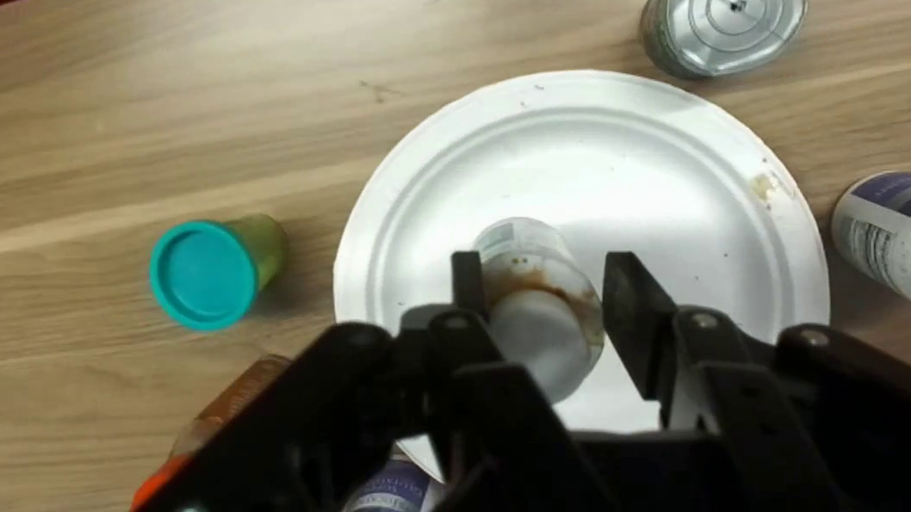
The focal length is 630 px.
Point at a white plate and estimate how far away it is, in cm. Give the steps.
Position in the image: (594, 151)
Opposite edges: (359, 199), (808, 209)
Size in pixels = sqrt((808 - 359)^2 + (209 - 199)^2) = 449 px
Real size ≈ 19.2 cm
Distance from the camera = focal length * real size / size in pixels = 630 * 19.2 / 449 = 26.9 cm
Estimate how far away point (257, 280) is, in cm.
28.1
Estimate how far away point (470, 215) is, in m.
0.305
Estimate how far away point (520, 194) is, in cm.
29.8
